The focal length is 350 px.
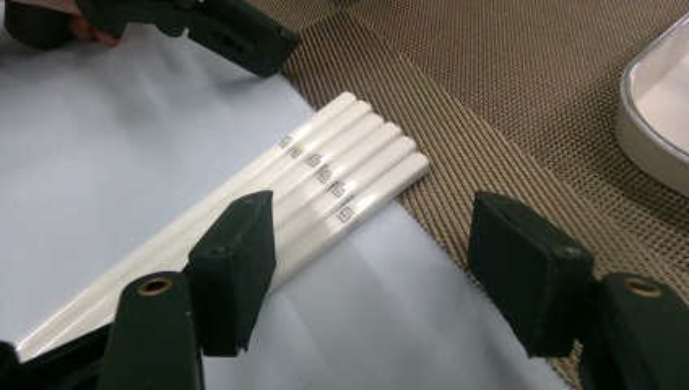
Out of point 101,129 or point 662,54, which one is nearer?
point 662,54

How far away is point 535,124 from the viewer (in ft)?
0.43

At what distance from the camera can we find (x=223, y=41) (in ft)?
0.46

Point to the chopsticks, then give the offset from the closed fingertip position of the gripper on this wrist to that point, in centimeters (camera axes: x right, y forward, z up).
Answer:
(325, 186), offset (-1.5, 0.7, 0.9)

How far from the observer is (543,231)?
71mm

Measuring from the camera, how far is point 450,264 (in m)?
0.11

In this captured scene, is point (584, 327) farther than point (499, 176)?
No

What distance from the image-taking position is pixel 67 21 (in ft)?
0.59

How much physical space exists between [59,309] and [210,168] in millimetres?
65

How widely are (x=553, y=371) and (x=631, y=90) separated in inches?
3.60

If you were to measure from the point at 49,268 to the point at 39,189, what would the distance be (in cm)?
3.9

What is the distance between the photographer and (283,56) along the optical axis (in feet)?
0.49

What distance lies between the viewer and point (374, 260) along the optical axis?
11.2 cm

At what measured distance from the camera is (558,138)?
5.06 inches

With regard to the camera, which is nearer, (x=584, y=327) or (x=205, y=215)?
(x=584, y=327)

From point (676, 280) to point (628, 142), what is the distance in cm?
4.5

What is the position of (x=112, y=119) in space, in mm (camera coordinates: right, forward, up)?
(-103, 156, 33)

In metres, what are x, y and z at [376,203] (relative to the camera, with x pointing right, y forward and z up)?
(0.011, 0.118, -0.003)
